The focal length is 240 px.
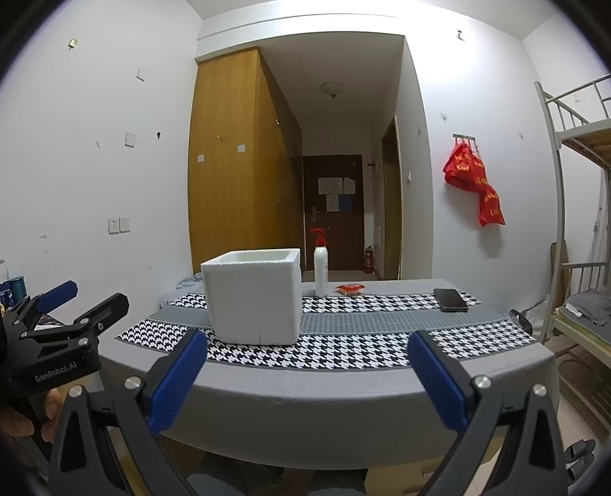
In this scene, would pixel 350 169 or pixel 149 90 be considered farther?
pixel 350 169

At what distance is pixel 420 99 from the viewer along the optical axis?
138.7cm

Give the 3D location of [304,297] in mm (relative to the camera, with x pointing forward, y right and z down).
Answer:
(700, -4, 147)

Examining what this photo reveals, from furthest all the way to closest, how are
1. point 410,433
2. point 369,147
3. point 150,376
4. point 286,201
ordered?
point 369,147
point 286,201
point 410,433
point 150,376

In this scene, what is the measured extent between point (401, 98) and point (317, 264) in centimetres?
205.2

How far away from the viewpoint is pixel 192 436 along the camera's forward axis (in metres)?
0.297

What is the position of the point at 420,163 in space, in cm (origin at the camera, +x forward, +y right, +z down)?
(163.7, 88.5, -66.5)

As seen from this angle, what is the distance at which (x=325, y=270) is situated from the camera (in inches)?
27.24

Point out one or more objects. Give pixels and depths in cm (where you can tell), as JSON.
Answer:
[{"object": "bunk bed", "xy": [582, 230]}, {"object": "small red soft packet", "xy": [350, 289], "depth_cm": 69.7}, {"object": "white pump bottle", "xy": [320, 269], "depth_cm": 68.5}, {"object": "black phone", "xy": [450, 299], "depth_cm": 56.1}]

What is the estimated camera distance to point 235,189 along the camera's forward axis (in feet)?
5.677

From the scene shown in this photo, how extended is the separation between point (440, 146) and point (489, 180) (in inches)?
18.62

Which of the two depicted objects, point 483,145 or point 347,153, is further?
point 347,153

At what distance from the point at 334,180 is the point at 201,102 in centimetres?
279.1

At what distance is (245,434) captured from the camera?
0.284m

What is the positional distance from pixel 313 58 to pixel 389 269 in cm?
267.3

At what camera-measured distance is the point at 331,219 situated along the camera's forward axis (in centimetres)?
417.1

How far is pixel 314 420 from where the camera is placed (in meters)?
0.273

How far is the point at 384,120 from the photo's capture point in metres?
2.637
